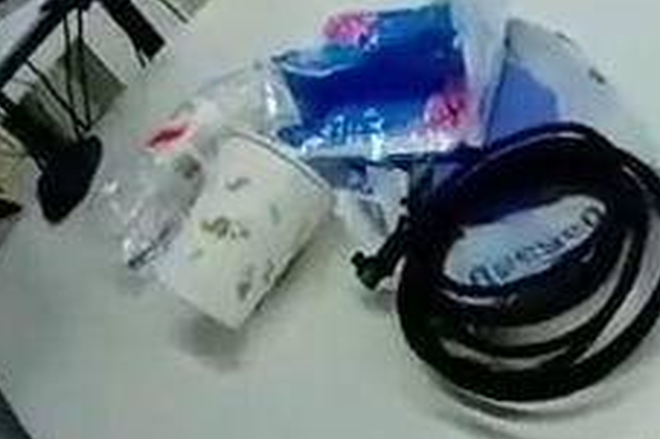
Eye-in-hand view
what length is the paper cup located at column 260, row 207
Roughly is fine.

about 82 millimeters

Is the paper cup located at column 260, row 207 more than 20 millimeters wide, edge to edge?

yes

What distance is the paper cup located at column 260, row 207 from the camera at? Roughly is fine.

about 273 millimeters

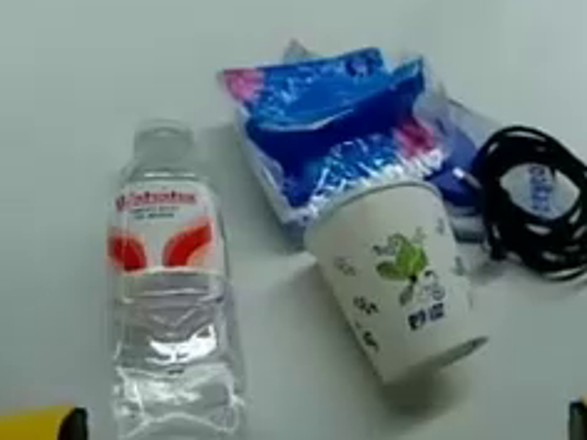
What distance is the paper cup located at column 381, row 242 from the camera at? Roughly is fine.

about 229 millimeters

